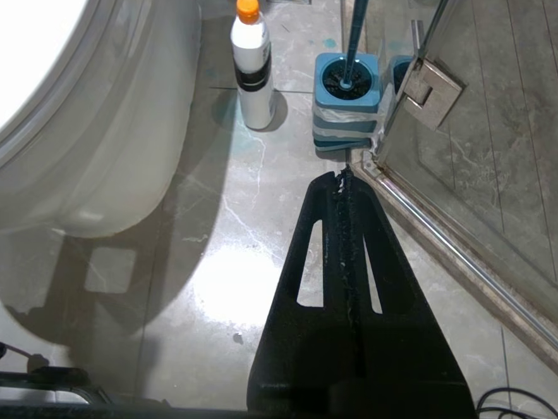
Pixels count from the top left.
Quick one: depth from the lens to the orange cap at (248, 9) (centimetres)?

54.3 centimetres

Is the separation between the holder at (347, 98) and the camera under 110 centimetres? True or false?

true

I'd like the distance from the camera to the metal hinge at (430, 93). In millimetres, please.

457 millimetres

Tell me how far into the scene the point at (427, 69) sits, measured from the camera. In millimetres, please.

436 millimetres

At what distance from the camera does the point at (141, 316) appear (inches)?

26.4 inches

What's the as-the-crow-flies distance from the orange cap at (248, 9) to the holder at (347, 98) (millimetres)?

189 millimetres

